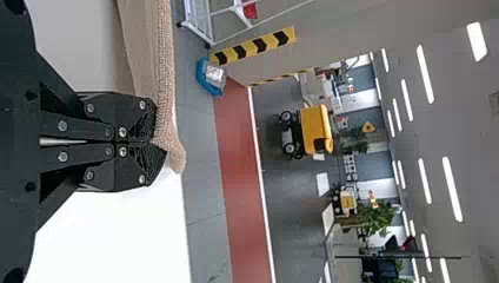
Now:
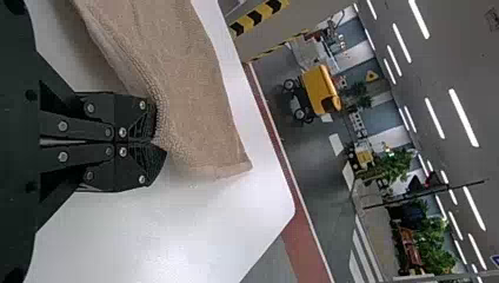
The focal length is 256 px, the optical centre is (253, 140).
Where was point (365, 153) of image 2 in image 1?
[349, 199]
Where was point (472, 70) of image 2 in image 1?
[468, 145]
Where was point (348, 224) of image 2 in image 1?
[316, 271]
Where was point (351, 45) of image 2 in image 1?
[359, 89]
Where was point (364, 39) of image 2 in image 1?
[372, 87]
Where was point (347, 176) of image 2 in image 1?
[326, 219]
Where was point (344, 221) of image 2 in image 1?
[312, 266]
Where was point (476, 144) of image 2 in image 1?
[459, 218]
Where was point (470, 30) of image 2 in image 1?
[472, 106]
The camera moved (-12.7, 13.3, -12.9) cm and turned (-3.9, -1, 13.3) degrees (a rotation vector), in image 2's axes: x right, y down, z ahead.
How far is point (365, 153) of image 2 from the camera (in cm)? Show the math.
Match in image 1: (349, 199)
Lens distortion: small
With the camera's turn undone = (349, 199) rotated by (3.9, 1, -13.3) degrees = (362, 157)
Parallax in y = 157 - 153 = 4 px, too small to triangulate
Depth by eye ≈ 817.2 cm
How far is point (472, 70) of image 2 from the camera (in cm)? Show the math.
Match in image 1: (468, 145)
Lens distortion: small
With the camera's turn undone = (468, 145) rotated by (3.9, 1, -13.3) degrees = (471, 76)
Parallax in y = 76 - 70 = 6 px, too small to triangulate
Depth by eye ≈ 405.5 cm
